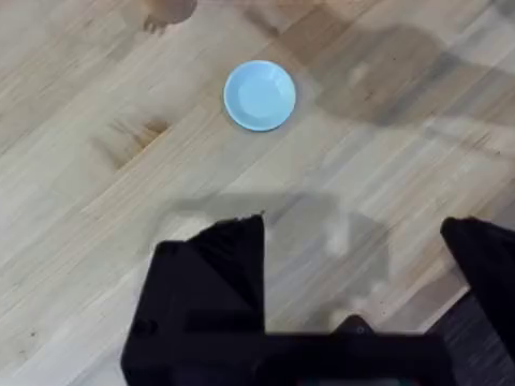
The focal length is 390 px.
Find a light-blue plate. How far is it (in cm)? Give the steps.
Position in the image: (260, 95)
Opposite edges: (222, 95), (295, 95)
Size in the image = 295 - 222 = 73 px
True size ~ 8.0 cm
Distance from the camera = focal length * true size / size in the image = 390 * 8.0 / 73 = 42.7 cm
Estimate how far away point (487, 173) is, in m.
0.45
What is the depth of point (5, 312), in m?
0.41
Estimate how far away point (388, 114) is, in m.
0.45
